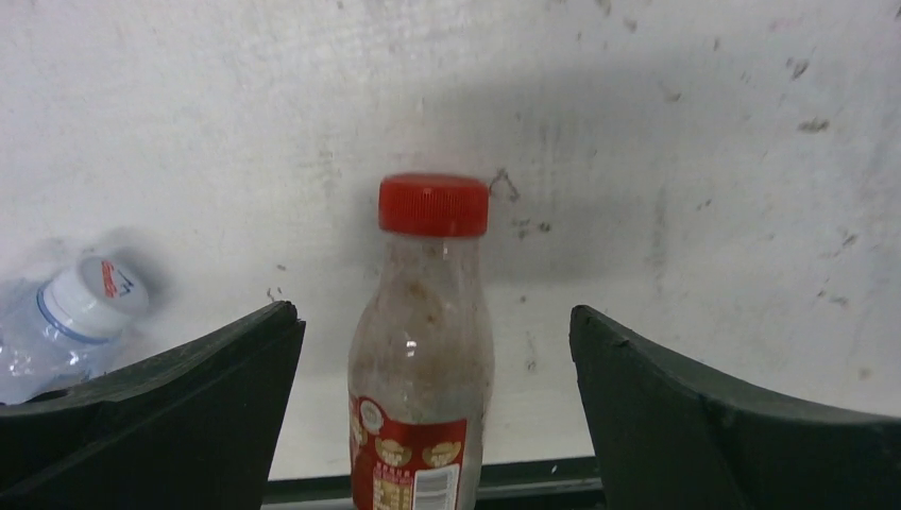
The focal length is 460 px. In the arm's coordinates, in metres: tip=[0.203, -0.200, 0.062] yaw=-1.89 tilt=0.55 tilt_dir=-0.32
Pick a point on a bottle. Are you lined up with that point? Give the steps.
Bottle: pixel (421, 367)
Where the gripper would land: (434, 293)
Gap right in the image ≈ -0.004 m
Gap up in the image ≈ -0.025 m
Image right, in the arm's axes = (cos(yaw), sin(yaw)) = (cos(-1.89), sin(-1.89)) = (-0.314, -0.949)
Image up, in the arm's axes = (-sin(yaw), cos(yaw)) = (0.949, -0.314)
Move = gap right × image right + gap up × image up = -0.004 × (-0.314, -0.949) + (-0.025) × (0.949, -0.314) = (-0.022, 0.012) m
Goal = tip + move = (0.203, -0.200) + (-0.022, 0.012) = (0.181, -0.188) m
Length of the move = √((-0.022)² + 0.012²) = 0.025 m
Lined up (within 0.02 m)? 0.025 ≥ 0.02, so no
